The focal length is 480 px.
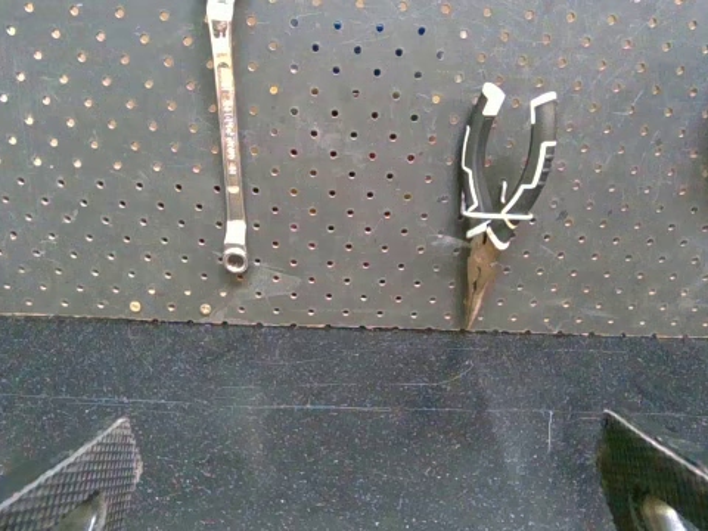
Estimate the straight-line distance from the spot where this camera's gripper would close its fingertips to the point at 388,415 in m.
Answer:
0.21

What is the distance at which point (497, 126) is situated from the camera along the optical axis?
312 millimetres

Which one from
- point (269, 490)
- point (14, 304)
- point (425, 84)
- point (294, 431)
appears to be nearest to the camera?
point (269, 490)

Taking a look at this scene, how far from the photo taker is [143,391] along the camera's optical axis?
0.986 feet

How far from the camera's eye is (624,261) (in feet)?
1.15

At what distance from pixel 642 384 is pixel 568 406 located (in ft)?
0.21

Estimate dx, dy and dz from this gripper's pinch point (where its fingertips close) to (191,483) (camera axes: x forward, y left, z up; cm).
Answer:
(15.2, 8.6, -7.8)

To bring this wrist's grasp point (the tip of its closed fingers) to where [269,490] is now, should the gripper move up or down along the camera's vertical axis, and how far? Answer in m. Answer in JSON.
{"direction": "down", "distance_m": 0.081}

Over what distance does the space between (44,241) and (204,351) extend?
13.7 cm

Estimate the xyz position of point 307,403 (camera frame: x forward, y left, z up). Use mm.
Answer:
(300, 29, -87)

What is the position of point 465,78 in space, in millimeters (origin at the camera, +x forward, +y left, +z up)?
(301, -70, 118)

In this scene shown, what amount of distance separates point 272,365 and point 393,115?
18.4 cm

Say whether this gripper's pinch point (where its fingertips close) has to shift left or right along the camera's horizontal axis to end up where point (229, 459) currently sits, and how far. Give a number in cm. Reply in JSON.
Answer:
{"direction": "left", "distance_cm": 6.9}

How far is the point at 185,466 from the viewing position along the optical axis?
0.843 ft

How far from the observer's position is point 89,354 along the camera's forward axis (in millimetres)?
326

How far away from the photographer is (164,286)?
0.35 m

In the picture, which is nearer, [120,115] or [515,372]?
[120,115]

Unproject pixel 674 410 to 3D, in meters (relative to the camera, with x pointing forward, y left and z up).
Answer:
(0.309, -0.210, -0.095)

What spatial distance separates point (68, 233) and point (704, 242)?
45.6 centimetres

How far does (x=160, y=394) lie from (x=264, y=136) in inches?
6.98

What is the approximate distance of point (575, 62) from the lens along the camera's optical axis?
29.9cm

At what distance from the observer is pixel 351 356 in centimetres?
33.9

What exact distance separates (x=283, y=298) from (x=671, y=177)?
28.6 cm

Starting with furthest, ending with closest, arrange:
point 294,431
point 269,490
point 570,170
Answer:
point 570,170, point 294,431, point 269,490

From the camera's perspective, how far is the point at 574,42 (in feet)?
0.96

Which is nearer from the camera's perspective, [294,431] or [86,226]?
[294,431]

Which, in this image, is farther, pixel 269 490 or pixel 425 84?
pixel 425 84
